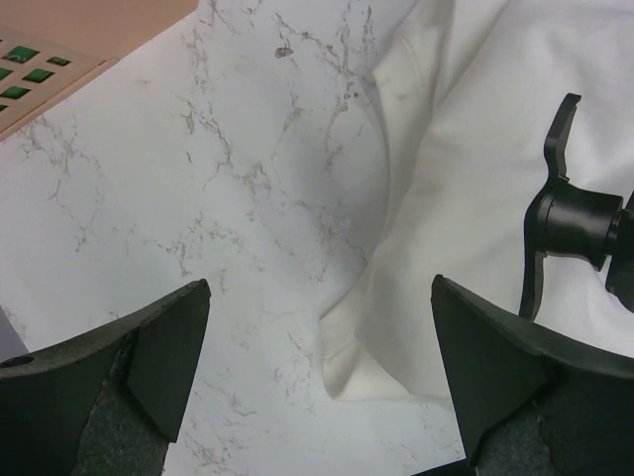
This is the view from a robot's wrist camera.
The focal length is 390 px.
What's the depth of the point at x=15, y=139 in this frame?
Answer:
~271 mm.
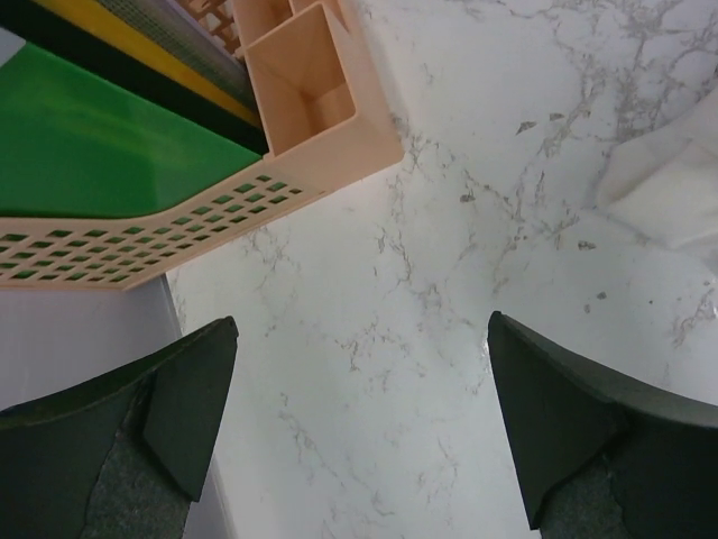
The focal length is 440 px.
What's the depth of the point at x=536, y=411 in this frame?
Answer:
~108 mm.
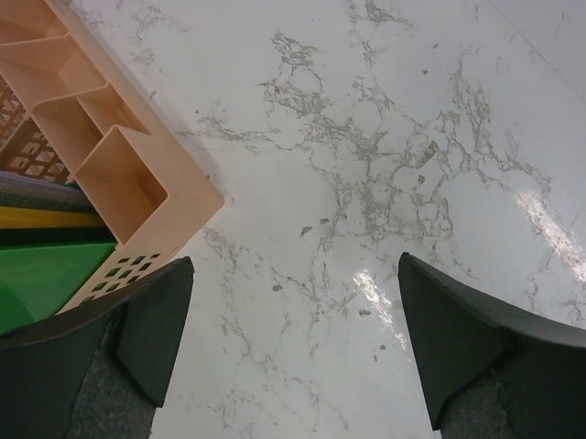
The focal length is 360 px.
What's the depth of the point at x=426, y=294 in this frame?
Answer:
~117 mm.
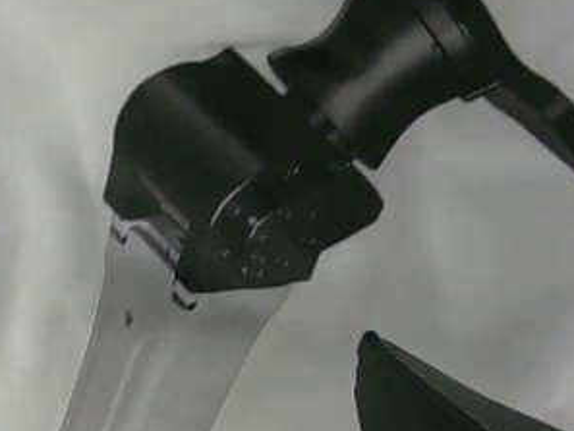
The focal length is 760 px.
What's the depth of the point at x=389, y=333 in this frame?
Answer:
~204 mm.
